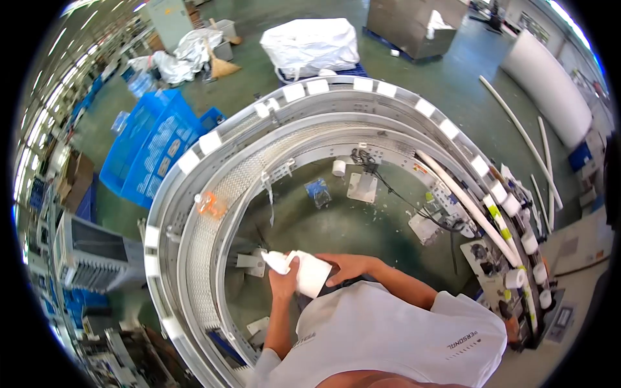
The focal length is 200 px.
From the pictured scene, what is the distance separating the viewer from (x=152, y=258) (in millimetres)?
760

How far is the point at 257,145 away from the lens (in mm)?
1000

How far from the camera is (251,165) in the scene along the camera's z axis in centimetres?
99.5

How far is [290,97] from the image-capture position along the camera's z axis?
1111 mm

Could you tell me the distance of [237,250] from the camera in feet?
4.22

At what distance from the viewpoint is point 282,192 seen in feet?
6.00

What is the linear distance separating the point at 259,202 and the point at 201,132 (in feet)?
2.66

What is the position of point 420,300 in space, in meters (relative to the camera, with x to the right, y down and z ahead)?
(0.258, 0.297, 0.383)

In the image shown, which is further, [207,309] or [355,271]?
[207,309]

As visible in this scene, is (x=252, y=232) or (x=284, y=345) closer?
(x=284, y=345)

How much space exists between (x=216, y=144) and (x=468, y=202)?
4.656 ft

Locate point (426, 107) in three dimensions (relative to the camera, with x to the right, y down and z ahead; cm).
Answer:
(68.8, -46.7, 105.1)

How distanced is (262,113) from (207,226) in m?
0.68

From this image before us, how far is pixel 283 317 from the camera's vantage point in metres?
0.41

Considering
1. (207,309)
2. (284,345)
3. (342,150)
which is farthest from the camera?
(342,150)

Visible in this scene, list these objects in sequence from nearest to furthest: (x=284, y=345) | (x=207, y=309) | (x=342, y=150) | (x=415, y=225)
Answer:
(x=284, y=345) < (x=207, y=309) < (x=342, y=150) < (x=415, y=225)

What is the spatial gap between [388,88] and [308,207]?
44.43 inches

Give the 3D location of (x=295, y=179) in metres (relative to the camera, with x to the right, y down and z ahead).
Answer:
(-0.206, -0.020, 1.889)

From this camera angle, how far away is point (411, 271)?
1.59m

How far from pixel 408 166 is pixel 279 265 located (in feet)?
2.97

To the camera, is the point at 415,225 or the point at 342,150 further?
the point at 415,225

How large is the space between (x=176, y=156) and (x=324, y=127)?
3.625 feet

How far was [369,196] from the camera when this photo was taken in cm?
178.3
